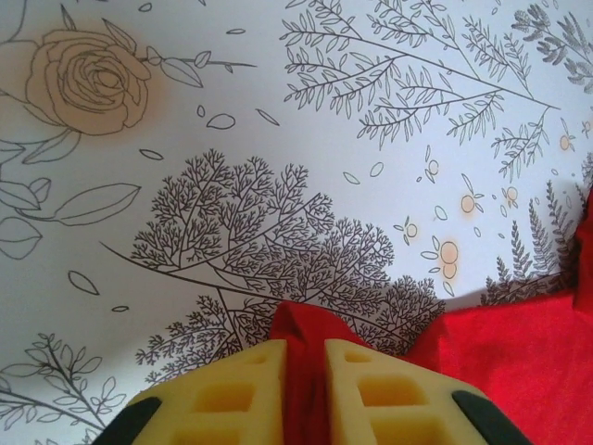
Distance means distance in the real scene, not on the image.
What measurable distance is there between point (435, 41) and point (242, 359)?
0.144 m

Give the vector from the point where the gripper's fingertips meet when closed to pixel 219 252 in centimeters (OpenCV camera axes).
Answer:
(-2.6, -2.6, 1.4)

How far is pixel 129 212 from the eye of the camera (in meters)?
0.096

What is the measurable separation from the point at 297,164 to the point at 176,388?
7.6cm

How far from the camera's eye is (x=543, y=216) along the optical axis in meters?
0.189

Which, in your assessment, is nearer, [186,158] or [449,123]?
[186,158]

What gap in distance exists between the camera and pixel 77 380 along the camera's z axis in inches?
3.57

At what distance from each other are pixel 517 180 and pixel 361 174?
9.7 centimetres

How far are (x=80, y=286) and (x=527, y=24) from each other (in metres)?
0.224

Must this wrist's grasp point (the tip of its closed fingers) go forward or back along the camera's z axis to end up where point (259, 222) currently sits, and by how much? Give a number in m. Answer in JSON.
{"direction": "forward", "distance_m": 0.020}

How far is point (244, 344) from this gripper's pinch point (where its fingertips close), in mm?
27

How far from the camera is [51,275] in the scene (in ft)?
0.288

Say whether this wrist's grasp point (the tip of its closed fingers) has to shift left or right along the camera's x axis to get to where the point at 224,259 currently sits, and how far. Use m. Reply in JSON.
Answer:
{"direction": "left", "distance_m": 0.024}

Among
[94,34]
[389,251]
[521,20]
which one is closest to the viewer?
[94,34]

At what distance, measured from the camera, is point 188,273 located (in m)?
0.103

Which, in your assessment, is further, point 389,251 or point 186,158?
point 389,251

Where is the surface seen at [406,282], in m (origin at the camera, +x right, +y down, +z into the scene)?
(0.042, 0.024, 0.144)

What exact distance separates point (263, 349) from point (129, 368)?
0.041 meters

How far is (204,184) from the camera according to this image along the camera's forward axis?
0.105m

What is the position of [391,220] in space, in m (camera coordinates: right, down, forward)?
(0.035, -0.001, 0.139)

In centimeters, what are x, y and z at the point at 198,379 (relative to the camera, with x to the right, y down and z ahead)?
(-2.0, 3.1, 7.1)

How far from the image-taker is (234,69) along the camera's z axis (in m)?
0.108

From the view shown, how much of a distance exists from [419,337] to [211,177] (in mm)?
105

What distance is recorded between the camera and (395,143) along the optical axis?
139 millimetres

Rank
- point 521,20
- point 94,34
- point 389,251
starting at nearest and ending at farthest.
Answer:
point 94,34
point 389,251
point 521,20

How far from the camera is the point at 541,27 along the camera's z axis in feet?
0.607
